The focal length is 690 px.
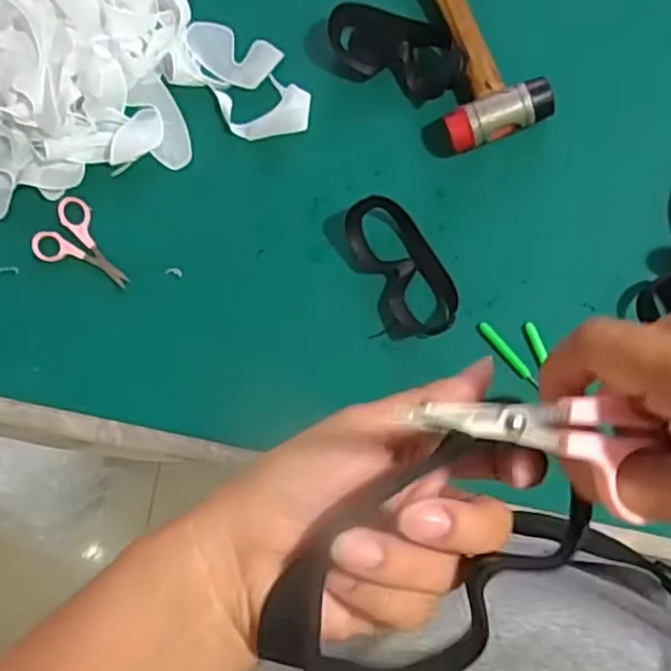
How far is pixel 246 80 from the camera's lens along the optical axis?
0.701 metres

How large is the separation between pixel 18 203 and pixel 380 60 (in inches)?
15.55

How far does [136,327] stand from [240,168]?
0.188 meters

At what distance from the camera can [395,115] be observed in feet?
2.187

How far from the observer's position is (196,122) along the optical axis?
708 millimetres

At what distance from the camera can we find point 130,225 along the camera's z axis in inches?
28.02

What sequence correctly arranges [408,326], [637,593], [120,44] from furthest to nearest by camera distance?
[120,44] → [408,326] → [637,593]

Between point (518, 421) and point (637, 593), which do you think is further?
point (637, 593)

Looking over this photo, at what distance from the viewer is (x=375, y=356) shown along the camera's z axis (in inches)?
25.52

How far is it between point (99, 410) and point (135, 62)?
1.136 ft

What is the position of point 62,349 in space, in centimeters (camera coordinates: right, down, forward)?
(-27.5, 1.5, 71.3)

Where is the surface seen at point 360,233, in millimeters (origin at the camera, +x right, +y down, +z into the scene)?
(23, -94, 646)

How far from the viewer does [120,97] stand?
0.705 metres

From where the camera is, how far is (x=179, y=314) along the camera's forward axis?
2.275 ft

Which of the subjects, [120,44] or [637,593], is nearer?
[637,593]

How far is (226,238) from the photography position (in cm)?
69.2

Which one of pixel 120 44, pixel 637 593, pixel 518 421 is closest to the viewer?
pixel 518 421

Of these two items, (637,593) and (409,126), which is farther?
(409,126)

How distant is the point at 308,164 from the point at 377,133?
7.2 centimetres

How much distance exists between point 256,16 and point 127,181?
0.688ft

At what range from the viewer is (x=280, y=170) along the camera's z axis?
2.256ft

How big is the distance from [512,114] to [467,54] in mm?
69

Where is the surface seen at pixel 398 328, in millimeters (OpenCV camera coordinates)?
(59, -6, 639)
